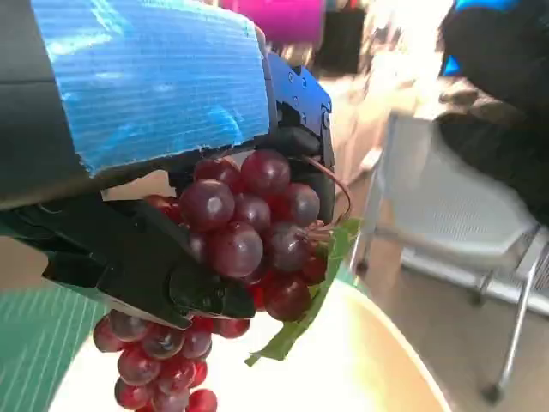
Q1. Let me know the depth of the point at (66, 343).
A1. I'd estimate 30.7 centimeters.

Q2. What's the spatial distance between the point at (94, 356) and the point at (316, 13)?
A2. Looks like 173.7 centimeters.

Q3. In this image, which is closer: the point at (71, 352) or the point at (316, 13)?
A3. The closer one is the point at (71, 352).

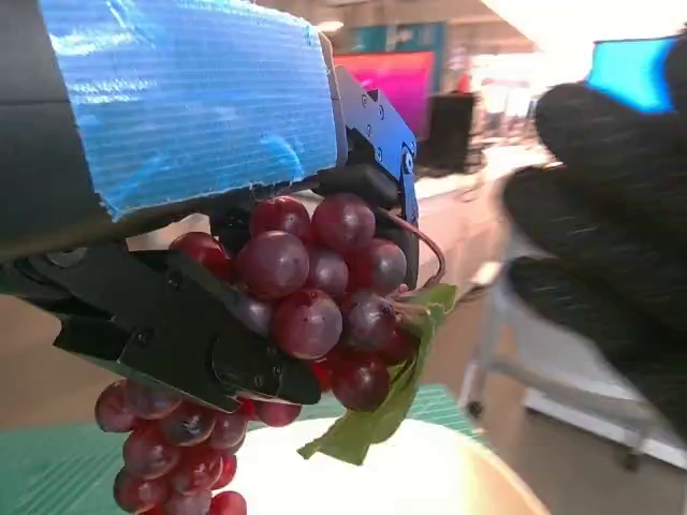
Q4. Let me know the depth of the point at (467, 487).
A4. I'd estimate 30.1 centimeters.

Q5. What's the spatial distance between the point at (467, 487) and the point at (293, 483)?
A5. Looks like 12.5 centimeters.

Q6. In this image, which is closer: the point at (442, 241) or the point at (415, 459)?
A6. The closer one is the point at (415, 459).

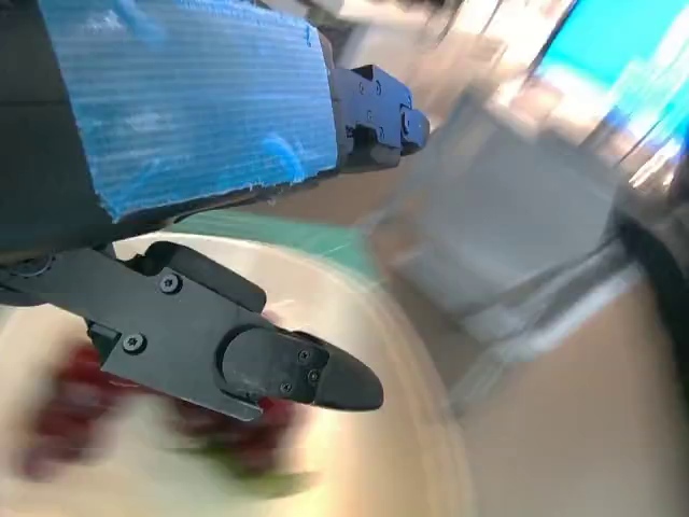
Q7. Let me know the depth of the point at (177, 467).
A7. I'd estimate 22.7 centimeters.

Q8. What's the spatial distance between the point at (106, 493) and the point at (234, 442)?
A8. Looks like 6.7 centimeters.

Q9. In this image, which is closer: the point at (234, 442) or the point at (17, 480)?
A9. The closer one is the point at (17, 480).

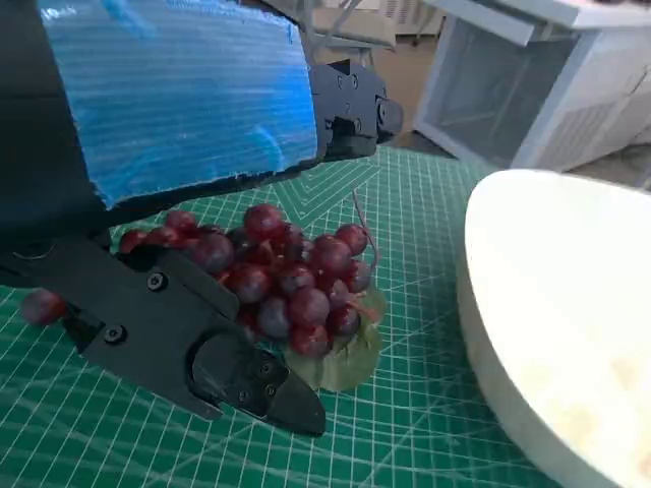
Q10. Let me know the depth of the point at (66, 347).
A10. I'd estimate 20.2 centimeters.

Q11. What's the spatial distance between the point at (632, 394) and the point at (44, 420)?
A11. Looks like 31.1 centimeters.

Q12. In this image, which is closer: the point at (525, 180) or the point at (603, 385)?
A12. The closer one is the point at (603, 385).

